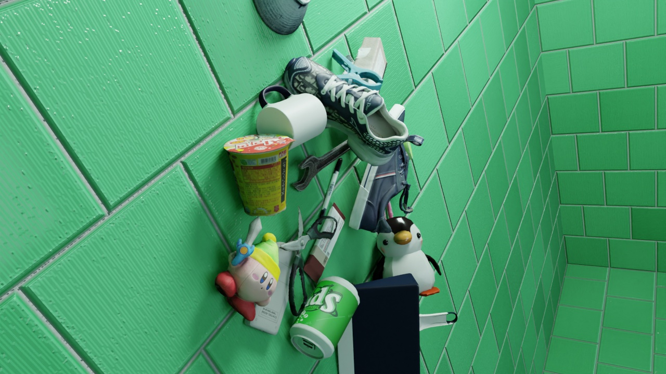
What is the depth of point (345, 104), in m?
0.802
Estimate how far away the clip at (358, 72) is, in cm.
94.5
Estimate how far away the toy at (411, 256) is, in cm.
111.6
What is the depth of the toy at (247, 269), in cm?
74.9
